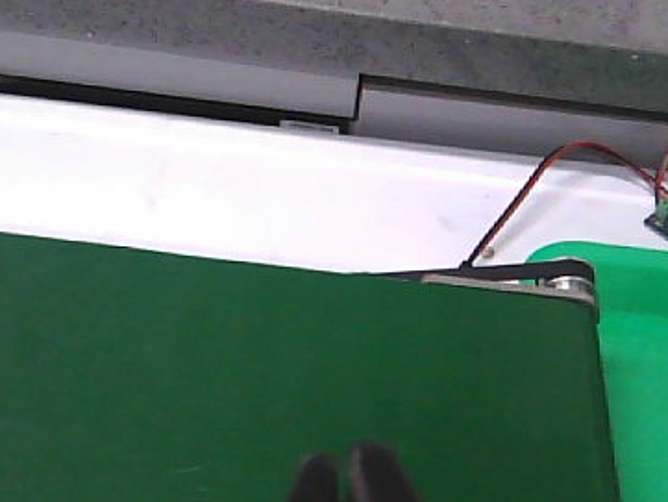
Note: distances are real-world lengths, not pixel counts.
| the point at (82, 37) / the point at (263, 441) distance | 30.4 cm |
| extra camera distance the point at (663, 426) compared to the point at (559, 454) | 8.7 cm |
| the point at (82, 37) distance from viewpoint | 53.7 cm |
